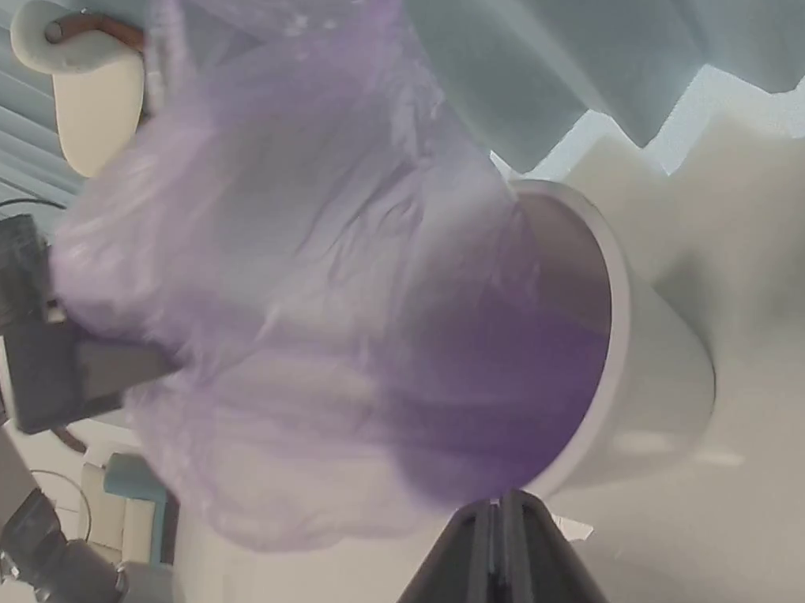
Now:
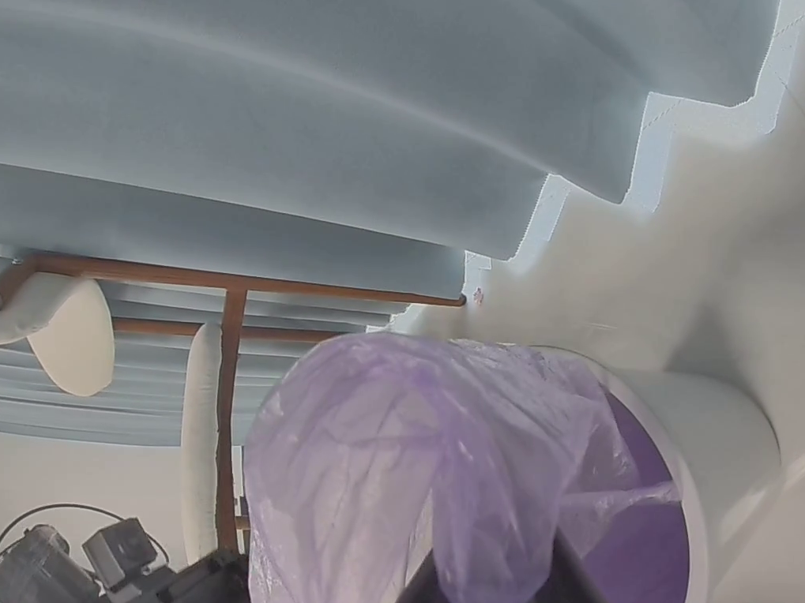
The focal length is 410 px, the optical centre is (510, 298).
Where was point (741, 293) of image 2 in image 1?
[725, 255]
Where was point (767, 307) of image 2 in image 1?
[745, 273]
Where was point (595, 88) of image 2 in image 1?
[658, 36]
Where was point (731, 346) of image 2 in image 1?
[700, 299]
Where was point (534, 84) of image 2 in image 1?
[606, 7]
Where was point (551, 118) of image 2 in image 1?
[611, 43]
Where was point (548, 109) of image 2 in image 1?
[611, 33]
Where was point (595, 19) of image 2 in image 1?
out of view
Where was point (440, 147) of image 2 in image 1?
[504, 44]
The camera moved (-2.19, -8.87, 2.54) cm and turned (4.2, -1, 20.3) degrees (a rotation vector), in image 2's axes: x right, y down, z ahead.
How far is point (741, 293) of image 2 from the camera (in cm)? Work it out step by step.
Match in image 1: (725, 255)
Lens distortion: too large to triangulate
Depth by eye ≈ 37.9 cm
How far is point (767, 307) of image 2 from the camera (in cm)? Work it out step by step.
Match in image 1: (745, 273)
Lens distortion: too large to triangulate
Depth by eye ≈ 35.7 cm
